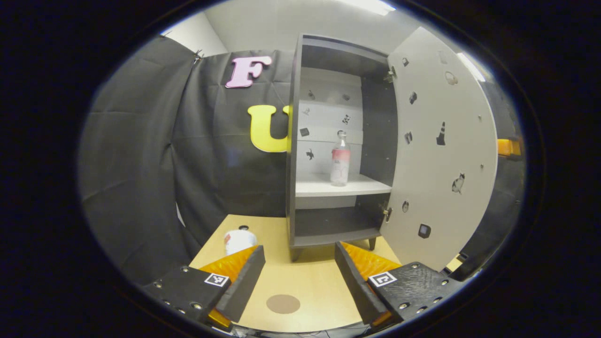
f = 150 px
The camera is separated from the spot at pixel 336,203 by 74.5 cm.
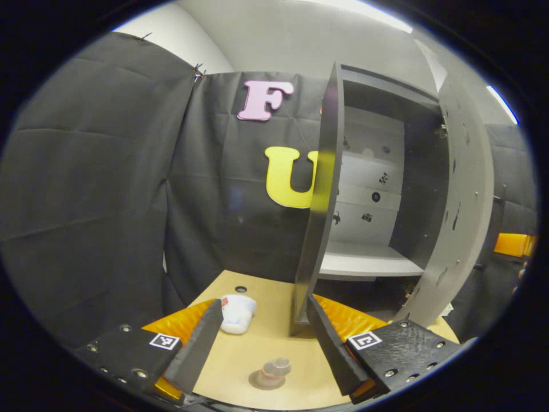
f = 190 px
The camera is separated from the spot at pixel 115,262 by 51.5 cm.
